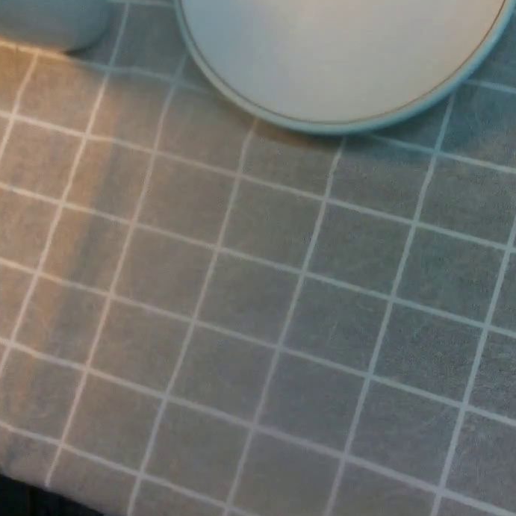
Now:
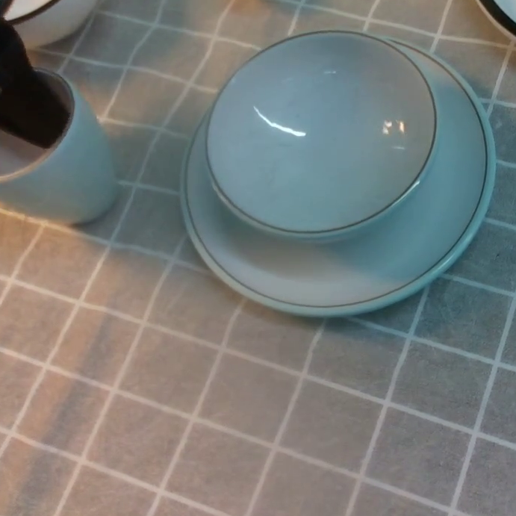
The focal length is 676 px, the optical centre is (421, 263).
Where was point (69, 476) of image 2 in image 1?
[100, 311]
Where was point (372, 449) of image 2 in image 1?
[402, 269]
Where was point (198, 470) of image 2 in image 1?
[228, 298]
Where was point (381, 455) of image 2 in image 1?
[412, 275]
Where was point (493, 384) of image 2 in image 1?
out of view
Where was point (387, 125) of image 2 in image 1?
out of view
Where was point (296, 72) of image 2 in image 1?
out of view
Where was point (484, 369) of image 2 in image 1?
out of view
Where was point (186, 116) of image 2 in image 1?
out of view
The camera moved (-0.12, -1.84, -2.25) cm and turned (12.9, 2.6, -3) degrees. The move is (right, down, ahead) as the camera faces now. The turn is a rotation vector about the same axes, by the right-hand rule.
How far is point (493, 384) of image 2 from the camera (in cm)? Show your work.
In image 1: out of view, so can't triangulate
Depth ≈ 35.1 cm
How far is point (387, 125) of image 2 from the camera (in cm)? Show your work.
In image 1: out of view, so can't triangulate
Depth ≈ 36.0 cm
